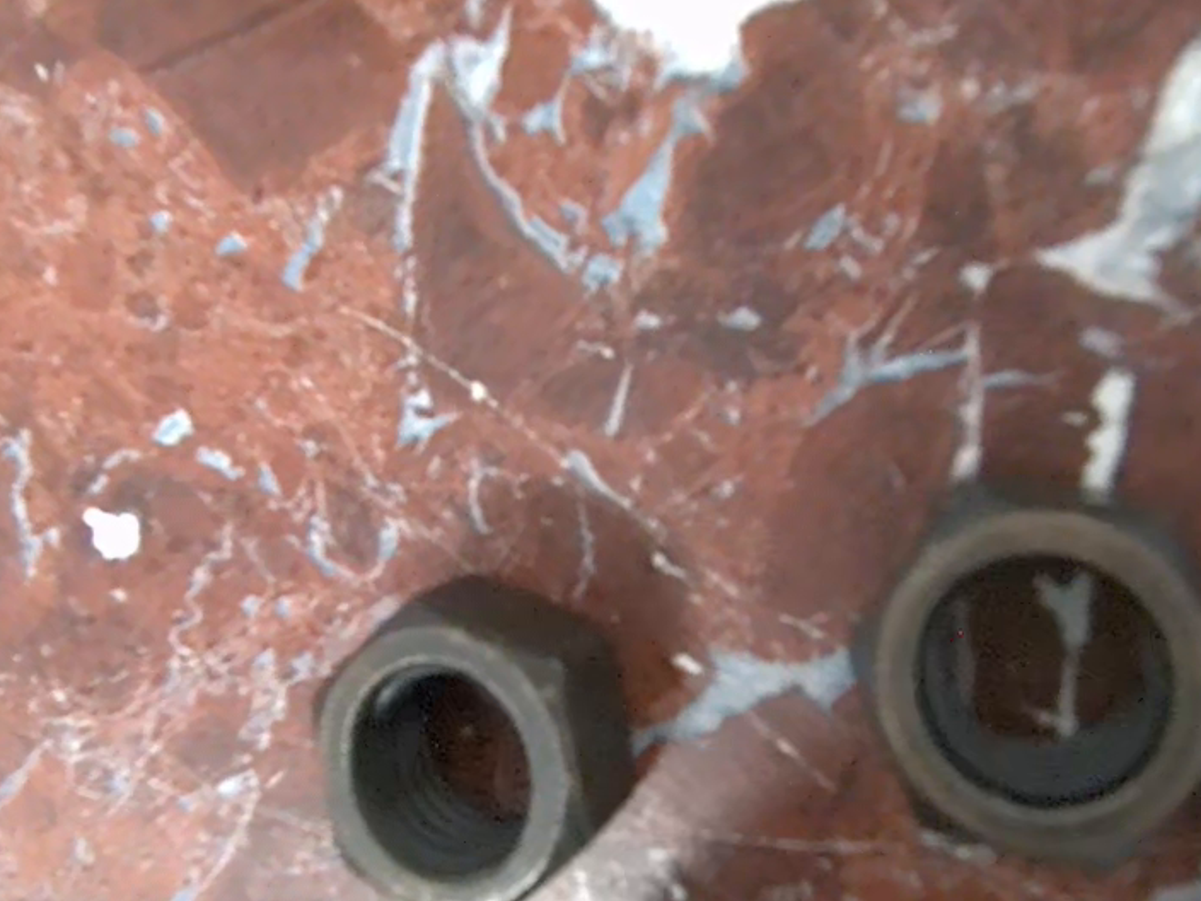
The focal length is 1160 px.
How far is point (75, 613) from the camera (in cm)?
12.0
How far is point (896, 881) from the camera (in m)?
0.096
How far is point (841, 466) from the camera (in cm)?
9.4
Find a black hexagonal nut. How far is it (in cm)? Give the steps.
Pixel: (432, 848)
Opposite edges: (364, 645), (582, 847)
Size in the image = sqrt((582 - 364)^2 + (847 - 645)^2) = 297 px
Actual size ≈ 2.3 cm
Distance from the camera = focal length * actual size / size in the image = 1160 * 2.3 / 297 = 9.0 cm
